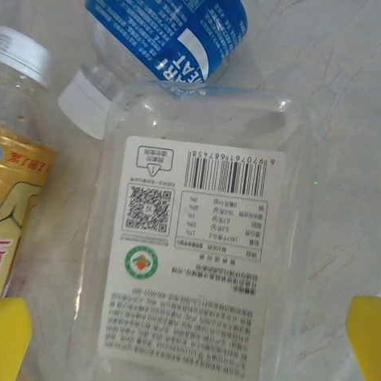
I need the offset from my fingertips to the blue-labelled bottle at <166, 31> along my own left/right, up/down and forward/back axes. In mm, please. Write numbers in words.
Left by eight millimetres, up by seventy-six millimetres, forward by seventy millimetres.
